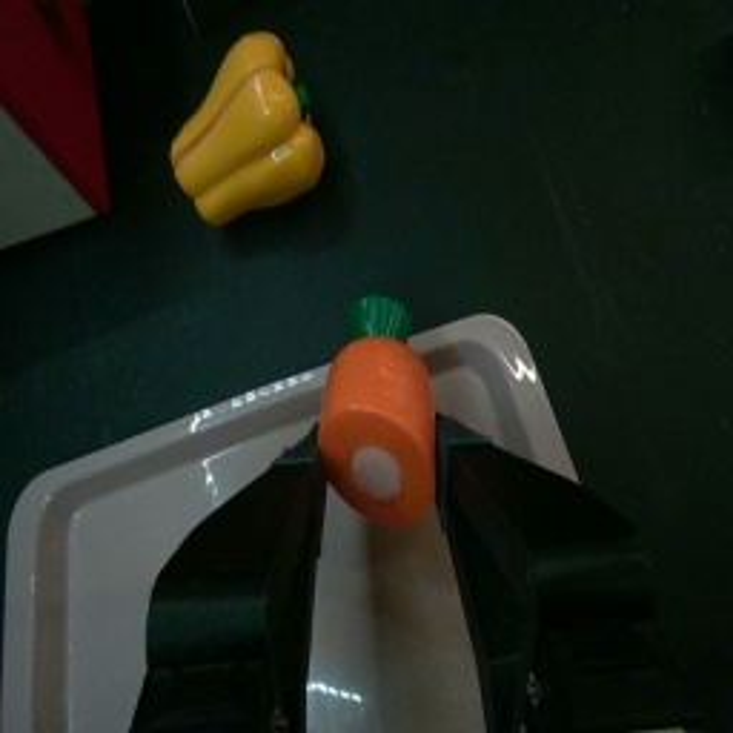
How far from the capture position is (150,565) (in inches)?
6.65

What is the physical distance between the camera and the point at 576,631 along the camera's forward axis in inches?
2.81

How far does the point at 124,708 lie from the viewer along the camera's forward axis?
16.0 centimetres

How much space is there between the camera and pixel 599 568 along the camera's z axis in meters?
0.072

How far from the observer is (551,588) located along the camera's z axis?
0.071 meters

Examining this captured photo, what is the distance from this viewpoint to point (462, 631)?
15.6 cm

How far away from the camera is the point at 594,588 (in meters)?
0.072

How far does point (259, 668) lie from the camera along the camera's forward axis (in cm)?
6.9
